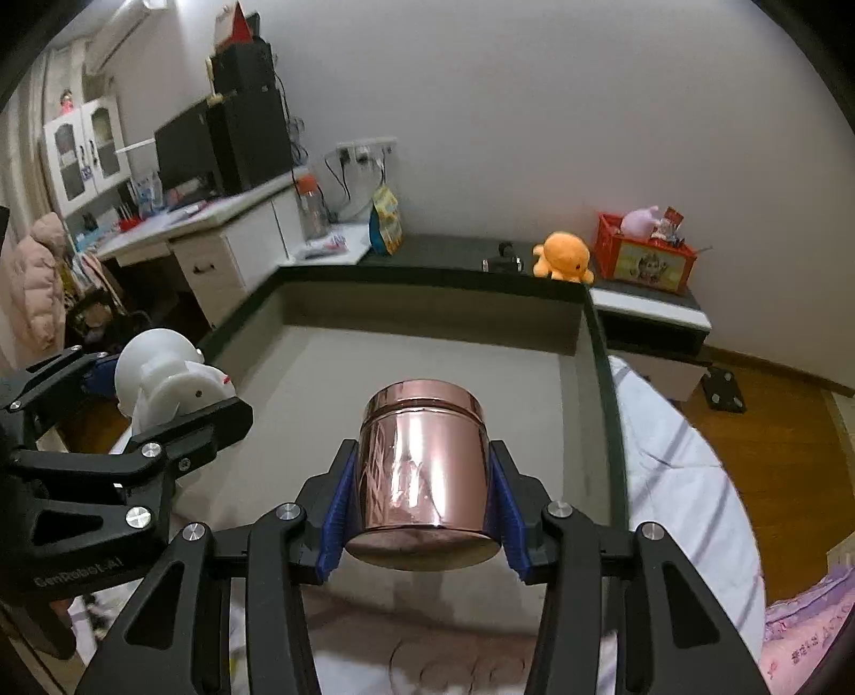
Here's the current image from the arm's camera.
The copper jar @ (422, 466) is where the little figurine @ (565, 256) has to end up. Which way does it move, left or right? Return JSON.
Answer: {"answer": "left"}
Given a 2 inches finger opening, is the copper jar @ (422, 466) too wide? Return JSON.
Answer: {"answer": false}
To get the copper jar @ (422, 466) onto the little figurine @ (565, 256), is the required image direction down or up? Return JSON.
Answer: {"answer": "up"}
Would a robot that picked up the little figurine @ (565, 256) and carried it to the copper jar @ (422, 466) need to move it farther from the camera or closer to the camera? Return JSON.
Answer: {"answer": "closer"}
